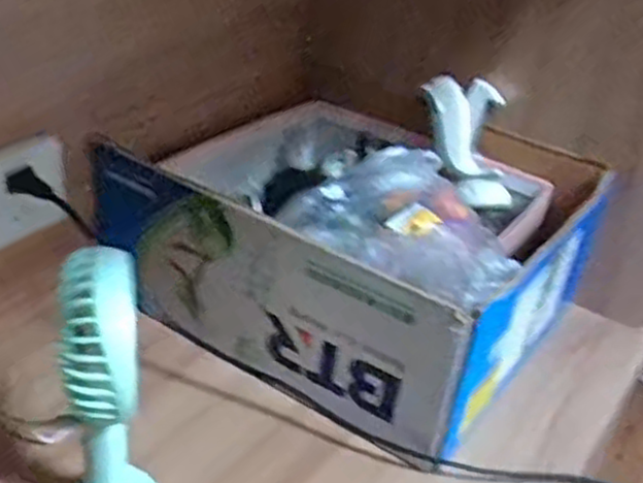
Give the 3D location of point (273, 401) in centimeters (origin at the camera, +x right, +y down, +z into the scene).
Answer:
(-3.9, 13.1, 64.4)

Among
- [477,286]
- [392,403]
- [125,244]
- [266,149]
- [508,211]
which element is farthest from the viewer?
[266,149]

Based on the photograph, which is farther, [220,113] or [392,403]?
[220,113]

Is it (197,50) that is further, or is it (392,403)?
(197,50)

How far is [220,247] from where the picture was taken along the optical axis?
655 mm

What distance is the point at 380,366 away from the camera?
1.989ft

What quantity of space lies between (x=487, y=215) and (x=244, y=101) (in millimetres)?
336

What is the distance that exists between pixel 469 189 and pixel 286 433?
1.008ft

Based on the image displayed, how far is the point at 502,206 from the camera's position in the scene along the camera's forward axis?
786 millimetres

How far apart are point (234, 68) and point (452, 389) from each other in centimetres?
51.8

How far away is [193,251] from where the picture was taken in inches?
26.54

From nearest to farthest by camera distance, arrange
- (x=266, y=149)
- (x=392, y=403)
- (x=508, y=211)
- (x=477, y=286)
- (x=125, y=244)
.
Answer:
1. (x=477, y=286)
2. (x=392, y=403)
3. (x=125, y=244)
4. (x=508, y=211)
5. (x=266, y=149)

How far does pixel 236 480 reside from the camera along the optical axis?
0.622 meters

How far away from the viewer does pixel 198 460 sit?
62.4 cm

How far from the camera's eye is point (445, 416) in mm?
591

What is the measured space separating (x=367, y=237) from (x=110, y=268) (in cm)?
23.7

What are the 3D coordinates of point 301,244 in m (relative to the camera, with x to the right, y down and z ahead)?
(-0.015, 0.002, 0.602)

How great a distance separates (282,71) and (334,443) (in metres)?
0.467

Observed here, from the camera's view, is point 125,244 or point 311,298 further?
point 125,244

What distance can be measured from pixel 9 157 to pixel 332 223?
0.266 meters

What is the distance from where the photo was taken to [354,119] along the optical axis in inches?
34.76

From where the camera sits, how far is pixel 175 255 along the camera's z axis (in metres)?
0.687

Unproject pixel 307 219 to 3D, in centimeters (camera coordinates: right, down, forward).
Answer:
(-1.2, -1.8, 65.5)
